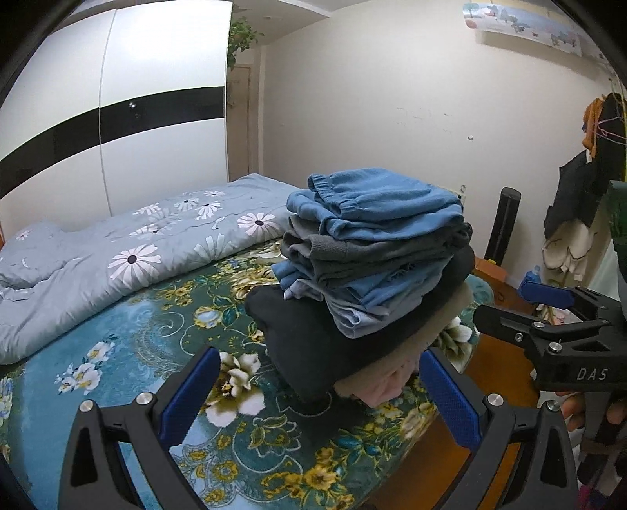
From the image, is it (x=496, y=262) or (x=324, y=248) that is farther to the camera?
(x=496, y=262)

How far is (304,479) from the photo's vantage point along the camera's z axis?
24.7 cm

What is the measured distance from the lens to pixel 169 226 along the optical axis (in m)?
0.80

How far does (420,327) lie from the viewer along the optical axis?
13.66 inches

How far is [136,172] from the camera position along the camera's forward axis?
1.24 metres

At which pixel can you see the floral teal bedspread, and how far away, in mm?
(157, 334), 467 mm

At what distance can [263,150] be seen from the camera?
3.08 meters

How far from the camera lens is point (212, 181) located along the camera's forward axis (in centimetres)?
170.6

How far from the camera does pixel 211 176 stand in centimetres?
167.8

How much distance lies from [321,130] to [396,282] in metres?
2.53

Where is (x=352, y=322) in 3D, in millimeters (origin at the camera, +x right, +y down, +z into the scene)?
(38, 50, 260)

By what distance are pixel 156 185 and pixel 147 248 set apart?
1155mm

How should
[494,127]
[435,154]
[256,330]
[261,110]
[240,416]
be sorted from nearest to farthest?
[240,416] < [256,330] < [494,127] < [435,154] < [261,110]

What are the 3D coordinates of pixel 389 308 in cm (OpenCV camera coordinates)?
(8.3, 3.7, 26.7)

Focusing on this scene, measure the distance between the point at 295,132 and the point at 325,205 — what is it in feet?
9.06

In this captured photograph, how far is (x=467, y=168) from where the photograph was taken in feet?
4.78

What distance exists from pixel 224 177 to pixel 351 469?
6.646 ft

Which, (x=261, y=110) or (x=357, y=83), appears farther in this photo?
(x=261, y=110)
